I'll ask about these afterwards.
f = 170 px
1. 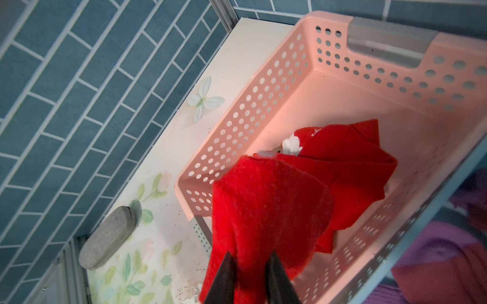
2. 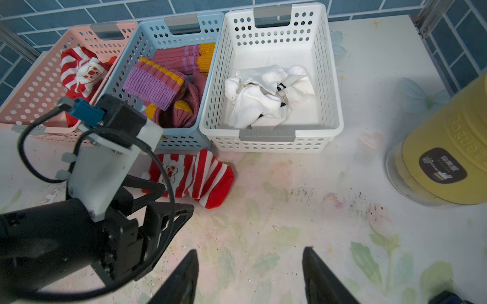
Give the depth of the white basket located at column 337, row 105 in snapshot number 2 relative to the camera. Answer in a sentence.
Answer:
The distance from the camera to the white basket located at column 337, row 105 in snapshot number 2 comes out to 25.0 cm.
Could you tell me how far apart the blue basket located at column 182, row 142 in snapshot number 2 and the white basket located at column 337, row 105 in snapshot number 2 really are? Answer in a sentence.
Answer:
The real-world distance between the blue basket located at column 182, row 142 in snapshot number 2 and the white basket located at column 337, row 105 in snapshot number 2 is approximately 26.3 cm.
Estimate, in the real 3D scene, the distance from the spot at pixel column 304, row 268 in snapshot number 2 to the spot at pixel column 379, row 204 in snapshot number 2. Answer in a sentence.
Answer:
A straight line from the spot at pixel column 304, row 268 in snapshot number 2 to the spot at pixel column 379, row 204 in snapshot number 2 would be 25.6 cm long.
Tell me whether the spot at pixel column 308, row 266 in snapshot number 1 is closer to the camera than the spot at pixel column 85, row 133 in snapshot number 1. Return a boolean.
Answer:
true
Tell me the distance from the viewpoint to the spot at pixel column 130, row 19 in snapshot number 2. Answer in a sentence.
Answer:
The spot at pixel column 130, row 19 in snapshot number 2 is at a depth of 48.8 cm.
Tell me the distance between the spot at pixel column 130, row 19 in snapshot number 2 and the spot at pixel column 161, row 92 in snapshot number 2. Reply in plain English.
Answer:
Straight-line distance, the spot at pixel column 130, row 19 in snapshot number 2 to the spot at pixel column 161, row 92 in snapshot number 2: 36.1 cm.
